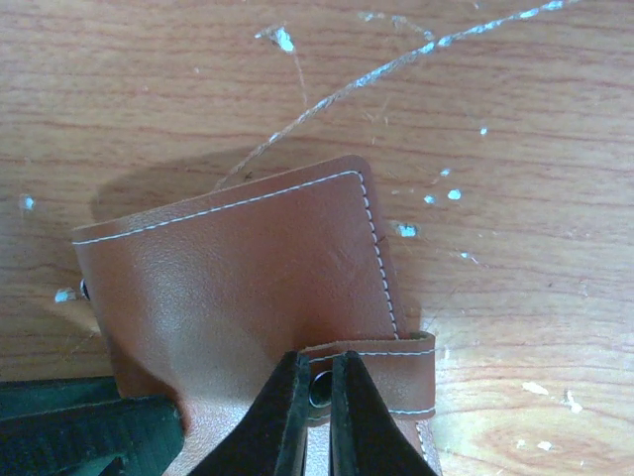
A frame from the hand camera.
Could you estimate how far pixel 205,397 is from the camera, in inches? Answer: About 4.0 in.
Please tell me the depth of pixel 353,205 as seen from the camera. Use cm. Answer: About 9.2 cm.
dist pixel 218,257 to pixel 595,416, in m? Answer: About 0.122 m.
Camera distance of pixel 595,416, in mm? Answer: About 117 mm.
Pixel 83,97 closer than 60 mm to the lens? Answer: No.
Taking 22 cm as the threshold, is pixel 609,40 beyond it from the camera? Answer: No.
